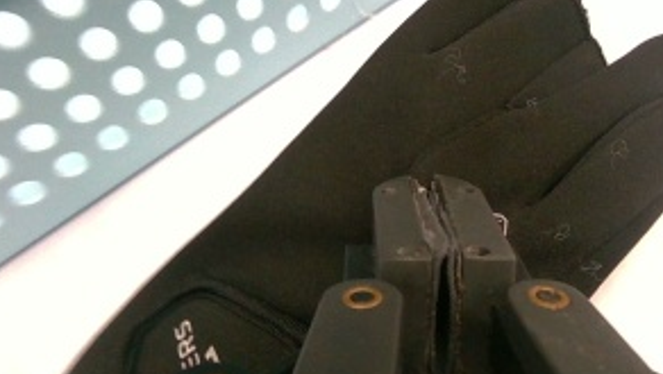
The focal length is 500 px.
<question>please estimate depth for the surface at column 114, row 227
Give it in m. Roughly is fine. Answer in a sentence.</question>
<answer>The surface at column 114, row 227 appears at a camera distance of 0.17m.</answer>
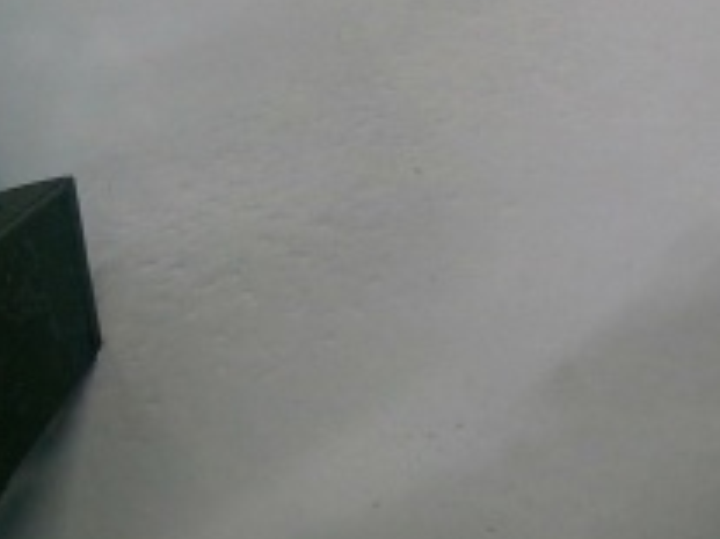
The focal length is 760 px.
<question>please estimate depth for the surface at column 255, row 102
Give it in m. Roughly is fine. Answer in a sentence.</question>
<answer>The surface at column 255, row 102 appears at a camera distance of 0.11m.</answer>
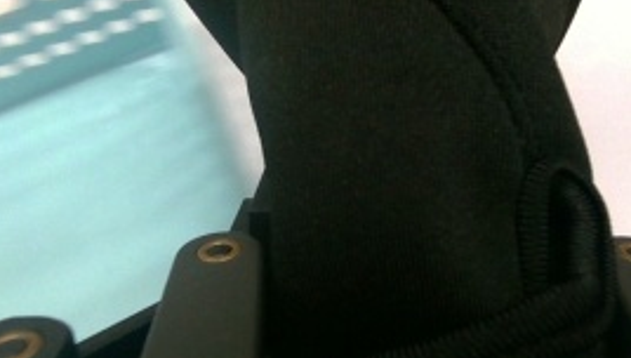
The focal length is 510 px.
<question>please estimate depth for the surface at column 85, row 102
Give it in m. Roughly is fine. Answer in a sentence.</question>
<answer>The surface at column 85, row 102 appears at a camera distance of 0.28m.</answer>
